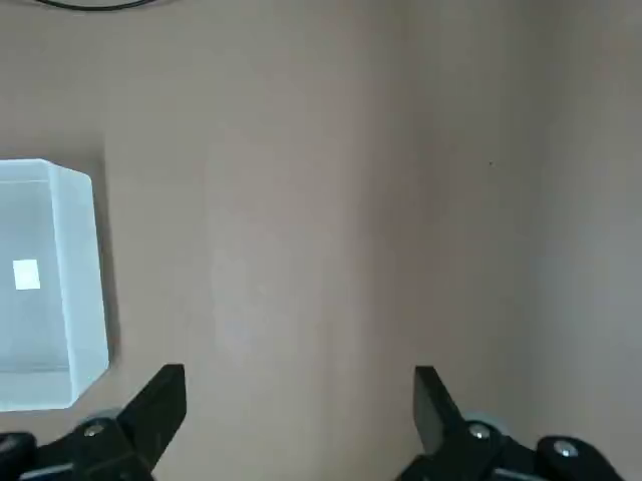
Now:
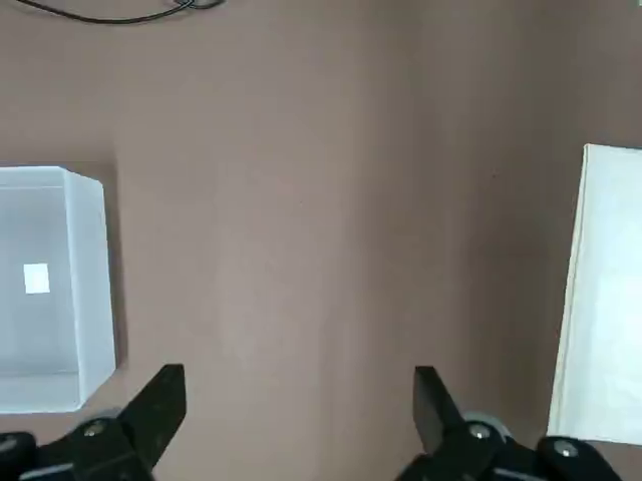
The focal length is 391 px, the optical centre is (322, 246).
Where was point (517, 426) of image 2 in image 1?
[516, 417]
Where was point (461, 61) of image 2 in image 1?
[457, 44]
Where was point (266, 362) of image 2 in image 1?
[261, 356]
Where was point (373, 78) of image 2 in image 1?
[366, 64]
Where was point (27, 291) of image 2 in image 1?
[17, 287]
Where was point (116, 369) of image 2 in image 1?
[110, 366]
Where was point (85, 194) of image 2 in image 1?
[72, 188]
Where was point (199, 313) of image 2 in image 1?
[192, 307]
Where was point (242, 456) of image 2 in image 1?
[239, 451]
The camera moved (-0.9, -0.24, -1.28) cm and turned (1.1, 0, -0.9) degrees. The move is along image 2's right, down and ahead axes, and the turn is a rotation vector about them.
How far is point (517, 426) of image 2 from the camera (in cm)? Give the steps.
Same point in image 1: (516, 417)
Lens distortion: small
Corrected for the turn = (516, 417) rotated by (-1.1, 0, 0.9) degrees = (515, 429)
Parallax in y = 429 - 426 = 3 px, too small to triangulate
Depth ≈ 62.4 cm
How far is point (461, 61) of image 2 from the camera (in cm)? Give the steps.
Same point in image 1: (457, 44)
Lens distortion: small
Corrected for the turn = (457, 44) rotated by (-1.1, 0, 0.9) degrees = (459, 56)
Parallax in y = 56 - 61 = -5 px, too small to triangulate
Depth ≈ 58.6 cm
